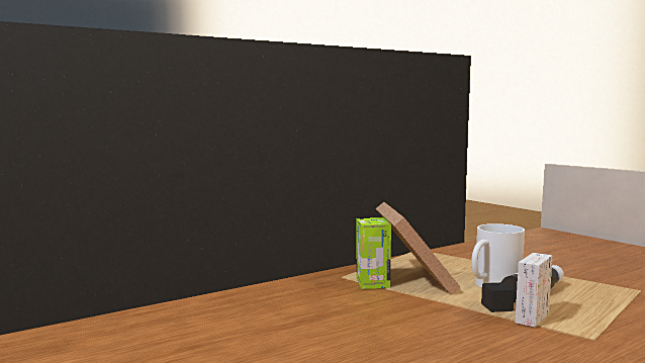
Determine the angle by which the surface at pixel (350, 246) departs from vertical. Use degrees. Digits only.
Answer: 0
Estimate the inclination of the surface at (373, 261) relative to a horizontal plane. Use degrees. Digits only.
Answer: 90
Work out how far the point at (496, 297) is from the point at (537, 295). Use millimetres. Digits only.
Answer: 73
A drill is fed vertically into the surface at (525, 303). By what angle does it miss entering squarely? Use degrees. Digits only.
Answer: 90
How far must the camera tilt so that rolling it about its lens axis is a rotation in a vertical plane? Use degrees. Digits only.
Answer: 7
